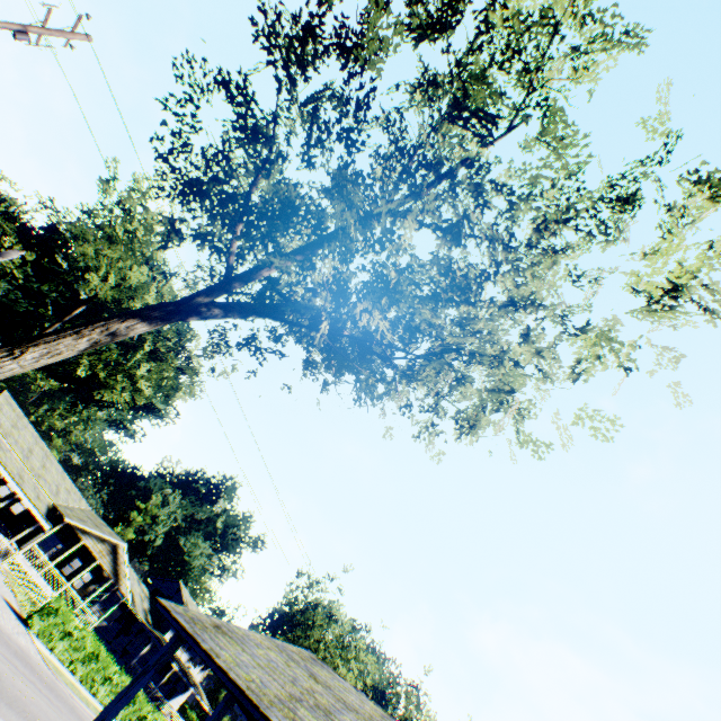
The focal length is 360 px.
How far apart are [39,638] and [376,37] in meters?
33.9

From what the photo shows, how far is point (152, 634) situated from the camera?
39.6 metres

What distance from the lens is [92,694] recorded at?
81.8 ft

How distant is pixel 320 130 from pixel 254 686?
1006 cm

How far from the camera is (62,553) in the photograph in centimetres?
3375

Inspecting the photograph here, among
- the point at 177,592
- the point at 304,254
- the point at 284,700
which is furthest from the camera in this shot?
the point at 177,592

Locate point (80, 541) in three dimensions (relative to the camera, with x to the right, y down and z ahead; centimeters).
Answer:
(-2701, 1744, 3478)

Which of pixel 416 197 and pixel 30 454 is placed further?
pixel 30 454

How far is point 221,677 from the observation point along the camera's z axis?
612cm

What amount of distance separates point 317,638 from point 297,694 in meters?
46.0

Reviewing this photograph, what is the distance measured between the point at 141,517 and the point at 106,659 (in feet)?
118

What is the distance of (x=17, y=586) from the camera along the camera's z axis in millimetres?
26781

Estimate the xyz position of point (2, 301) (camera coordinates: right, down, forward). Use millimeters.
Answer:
(-45765, -7567, 46125)

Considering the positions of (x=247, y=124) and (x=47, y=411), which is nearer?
(x=247, y=124)

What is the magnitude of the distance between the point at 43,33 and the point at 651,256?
19.8 metres

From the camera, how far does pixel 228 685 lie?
19.6 ft

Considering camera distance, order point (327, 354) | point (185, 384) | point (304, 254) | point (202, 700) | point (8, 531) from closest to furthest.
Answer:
point (304, 254), point (327, 354), point (8, 531), point (202, 700), point (185, 384)

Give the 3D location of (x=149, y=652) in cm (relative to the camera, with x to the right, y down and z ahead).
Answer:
(-2543, 3520, 4341)

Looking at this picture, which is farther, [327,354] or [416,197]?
[327,354]

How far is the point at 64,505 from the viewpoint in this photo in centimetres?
3453

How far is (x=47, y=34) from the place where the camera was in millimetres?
11672

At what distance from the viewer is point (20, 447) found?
1264 inches

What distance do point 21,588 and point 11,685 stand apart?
1916 cm
